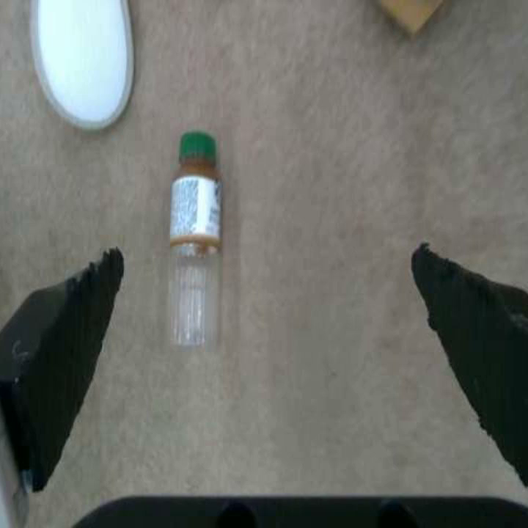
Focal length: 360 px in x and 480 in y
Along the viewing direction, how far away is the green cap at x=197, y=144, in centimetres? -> 36.8
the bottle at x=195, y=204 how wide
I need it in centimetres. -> 5.1
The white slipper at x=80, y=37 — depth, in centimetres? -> 41.2
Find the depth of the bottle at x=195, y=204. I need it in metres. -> 0.361
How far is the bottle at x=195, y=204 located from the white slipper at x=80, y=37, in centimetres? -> 21.4
